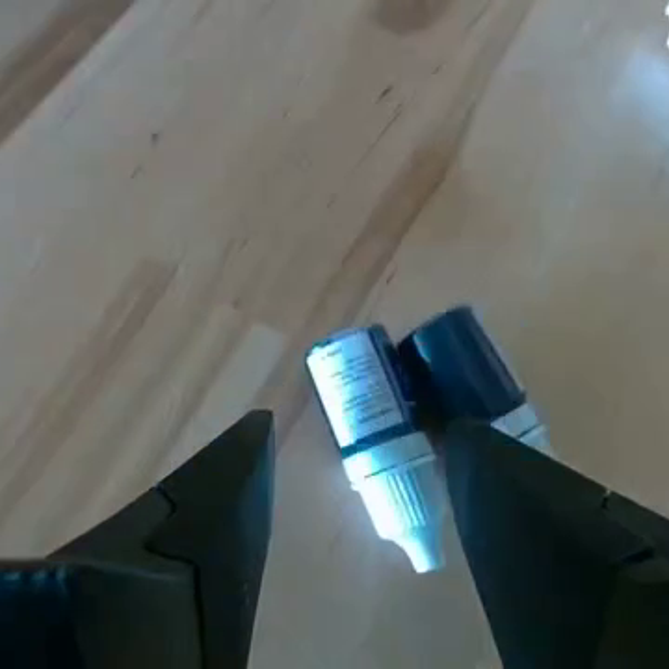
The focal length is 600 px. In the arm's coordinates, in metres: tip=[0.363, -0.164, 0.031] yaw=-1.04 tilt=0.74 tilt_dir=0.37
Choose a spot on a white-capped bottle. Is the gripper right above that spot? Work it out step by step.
White-capped bottle: at (372, 428)
Going straight down, the gripper lands at: (358, 458)
Error right in the image ~ 0.003 m
Error up in the image ~ 0.005 m
Image right, in the arm's axes = (cos(yaw), sin(yaw)) = (cos(-1.04), sin(-1.04)) = (0.506, -0.862)
Image up, in the arm's axes = (-sin(yaw), cos(yaw)) = (0.862, 0.506)
Move = error right * image right + error up * image up = 0.003 * (0.506, -0.862) + 0.005 * (0.862, 0.506) = (0.006, 0.000) m
Target = tip + move = (0.363, -0.164) + (0.006, 0.000) = (0.369, -0.164) m
Length of the move = sqrt(0.006**2 + 0.000**2) = 0.006 m
Lined up (within 0.02 m)? 0.006 < 0.02, so yes
